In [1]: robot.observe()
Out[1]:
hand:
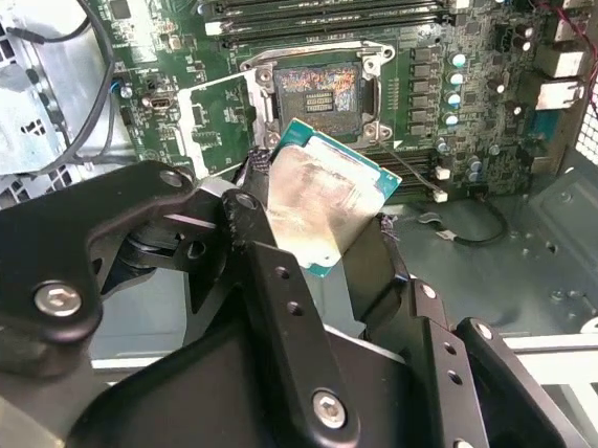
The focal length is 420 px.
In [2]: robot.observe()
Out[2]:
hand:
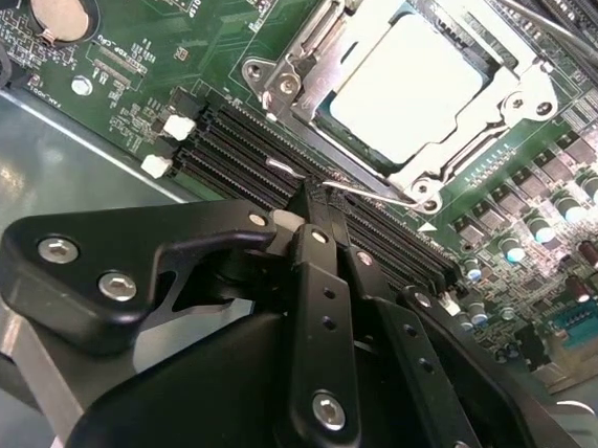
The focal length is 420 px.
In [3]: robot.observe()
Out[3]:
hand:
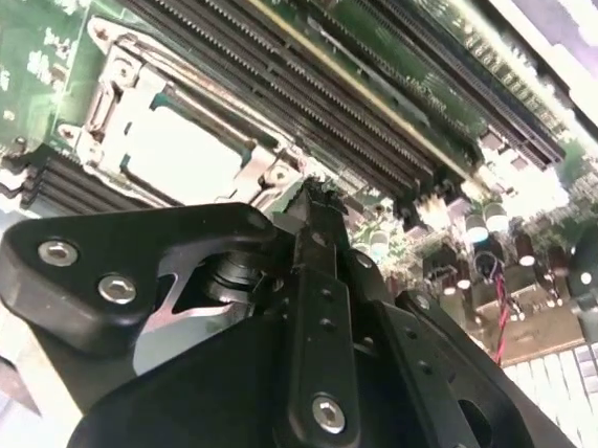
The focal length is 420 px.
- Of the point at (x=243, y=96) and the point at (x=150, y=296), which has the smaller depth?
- It looks like the point at (x=150, y=296) is nearer.
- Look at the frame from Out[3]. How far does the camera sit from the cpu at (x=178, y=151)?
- Depth: 16.6cm.
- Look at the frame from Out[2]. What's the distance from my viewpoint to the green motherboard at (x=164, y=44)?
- About 15.2cm.
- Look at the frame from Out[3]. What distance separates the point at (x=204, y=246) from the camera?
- The camera is 9.5cm from the point at (x=204, y=246).
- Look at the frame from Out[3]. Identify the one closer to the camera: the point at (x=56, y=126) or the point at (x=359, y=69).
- Pretty sure it's the point at (x=359, y=69).
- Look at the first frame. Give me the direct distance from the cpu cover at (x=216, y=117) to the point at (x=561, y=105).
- Estimated: 22.9cm.
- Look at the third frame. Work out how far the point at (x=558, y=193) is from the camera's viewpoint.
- Approximately 16.0cm.
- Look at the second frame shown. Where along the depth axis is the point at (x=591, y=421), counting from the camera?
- Roughly 18.9cm from the viewpoint.
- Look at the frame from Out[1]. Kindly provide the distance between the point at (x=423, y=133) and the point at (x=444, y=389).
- They're about 25.2cm apart.
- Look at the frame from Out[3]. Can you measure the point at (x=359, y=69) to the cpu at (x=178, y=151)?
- It comes to 8.3cm.
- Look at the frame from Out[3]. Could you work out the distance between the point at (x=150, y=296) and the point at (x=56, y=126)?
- 14.4cm
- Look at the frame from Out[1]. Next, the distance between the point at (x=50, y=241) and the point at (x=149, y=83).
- 24.7cm
